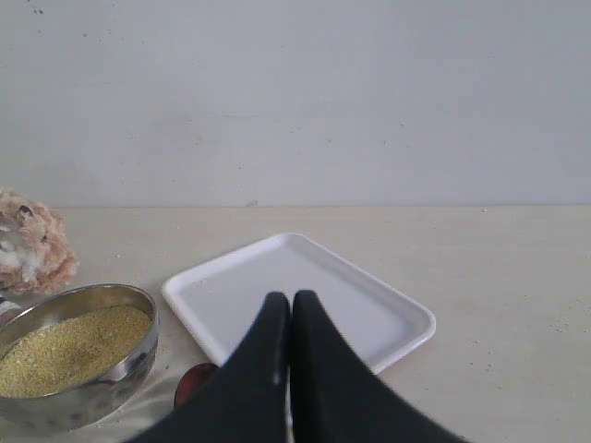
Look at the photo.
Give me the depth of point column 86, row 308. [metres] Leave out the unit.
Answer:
0.439
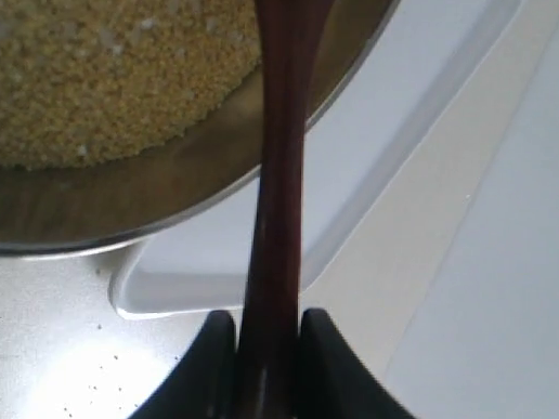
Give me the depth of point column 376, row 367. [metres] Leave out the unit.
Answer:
0.827
